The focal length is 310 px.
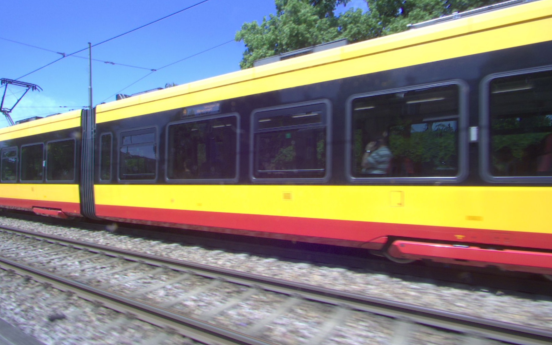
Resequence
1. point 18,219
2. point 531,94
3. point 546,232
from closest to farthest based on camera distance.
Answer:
point 546,232 → point 531,94 → point 18,219

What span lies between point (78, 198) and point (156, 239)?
2935 mm

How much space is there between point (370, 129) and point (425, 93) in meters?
0.82

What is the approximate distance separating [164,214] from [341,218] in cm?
409

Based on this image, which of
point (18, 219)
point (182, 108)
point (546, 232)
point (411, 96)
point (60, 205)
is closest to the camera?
point (546, 232)

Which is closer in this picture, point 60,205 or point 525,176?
point 525,176

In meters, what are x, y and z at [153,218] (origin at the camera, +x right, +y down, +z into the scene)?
(-2.80, 1.01, 7.06)

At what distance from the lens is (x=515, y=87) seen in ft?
12.3

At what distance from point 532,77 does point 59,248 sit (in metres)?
8.91

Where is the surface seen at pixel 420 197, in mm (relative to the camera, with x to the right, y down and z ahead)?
(1953, 332, 4270)

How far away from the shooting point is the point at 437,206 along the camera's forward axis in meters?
4.17

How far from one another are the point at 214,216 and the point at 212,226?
19 cm

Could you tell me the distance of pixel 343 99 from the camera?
4862 millimetres

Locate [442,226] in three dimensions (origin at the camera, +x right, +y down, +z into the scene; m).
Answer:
(2.18, 0.68, 4.13)

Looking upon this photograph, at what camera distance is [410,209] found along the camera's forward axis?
432 centimetres

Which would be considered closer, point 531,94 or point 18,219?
point 531,94

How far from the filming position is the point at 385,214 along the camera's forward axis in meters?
4.48

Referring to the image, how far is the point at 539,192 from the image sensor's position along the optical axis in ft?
11.9

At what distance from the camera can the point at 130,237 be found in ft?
26.2

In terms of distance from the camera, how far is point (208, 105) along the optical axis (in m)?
6.48

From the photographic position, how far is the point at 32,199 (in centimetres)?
1043

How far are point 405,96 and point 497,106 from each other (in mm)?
1032

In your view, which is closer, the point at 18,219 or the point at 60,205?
the point at 60,205
